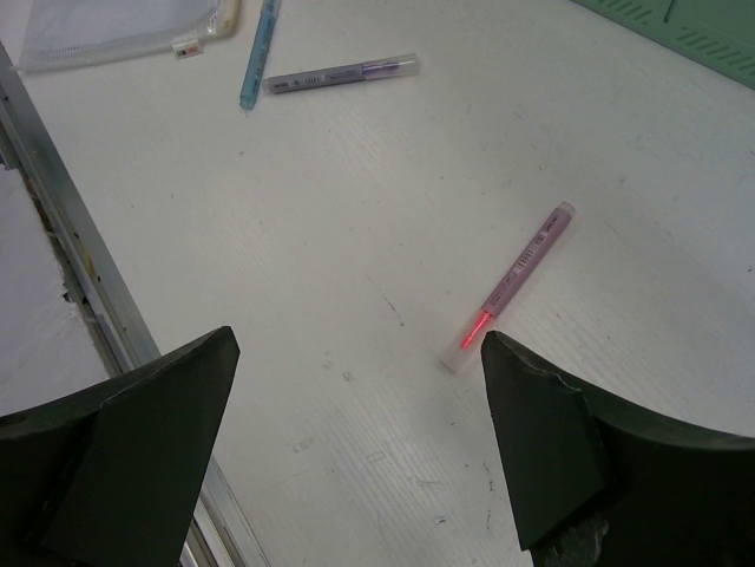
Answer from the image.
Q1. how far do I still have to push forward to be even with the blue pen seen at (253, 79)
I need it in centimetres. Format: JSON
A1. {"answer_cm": 26.9}

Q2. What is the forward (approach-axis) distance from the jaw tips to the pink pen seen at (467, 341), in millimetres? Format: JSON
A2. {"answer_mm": 67}

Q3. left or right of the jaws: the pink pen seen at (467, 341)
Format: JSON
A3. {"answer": "right"}

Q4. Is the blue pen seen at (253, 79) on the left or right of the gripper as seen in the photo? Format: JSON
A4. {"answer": "left"}

